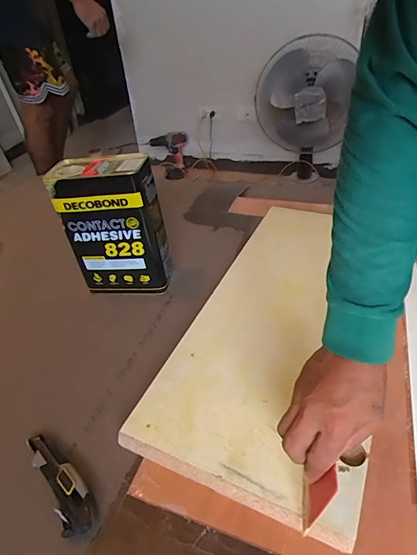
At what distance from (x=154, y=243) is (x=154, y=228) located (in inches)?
1.11

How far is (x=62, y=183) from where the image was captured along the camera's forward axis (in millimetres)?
609

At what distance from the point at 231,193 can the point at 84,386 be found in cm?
63.1

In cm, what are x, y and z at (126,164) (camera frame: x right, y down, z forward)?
(-13.4, -18.4, 61.7)

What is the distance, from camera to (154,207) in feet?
2.125

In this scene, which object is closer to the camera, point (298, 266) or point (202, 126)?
point (298, 266)

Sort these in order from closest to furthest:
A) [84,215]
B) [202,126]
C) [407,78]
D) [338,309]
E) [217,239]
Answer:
[407,78], [338,309], [84,215], [217,239], [202,126]

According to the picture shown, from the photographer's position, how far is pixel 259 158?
5.900 ft

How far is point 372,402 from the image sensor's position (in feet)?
1.185

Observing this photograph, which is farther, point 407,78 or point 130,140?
point 130,140

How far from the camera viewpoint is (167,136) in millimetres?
1748

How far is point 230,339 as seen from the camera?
1.993 feet

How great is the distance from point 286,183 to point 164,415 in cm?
134.7

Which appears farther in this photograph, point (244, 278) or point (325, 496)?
point (244, 278)

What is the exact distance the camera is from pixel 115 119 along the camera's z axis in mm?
2409

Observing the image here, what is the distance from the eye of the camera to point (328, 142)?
1.441 meters

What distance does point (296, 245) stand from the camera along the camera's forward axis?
0.787 metres

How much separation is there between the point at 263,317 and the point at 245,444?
22.0 cm

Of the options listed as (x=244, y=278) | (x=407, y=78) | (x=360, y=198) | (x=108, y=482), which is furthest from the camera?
(x=244, y=278)

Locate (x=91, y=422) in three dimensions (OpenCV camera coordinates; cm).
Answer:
(-16.3, 20.3, 53.1)

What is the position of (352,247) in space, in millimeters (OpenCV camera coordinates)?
(134, -28, 354)

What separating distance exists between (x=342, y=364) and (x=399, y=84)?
0.817ft

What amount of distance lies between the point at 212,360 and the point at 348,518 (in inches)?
10.19
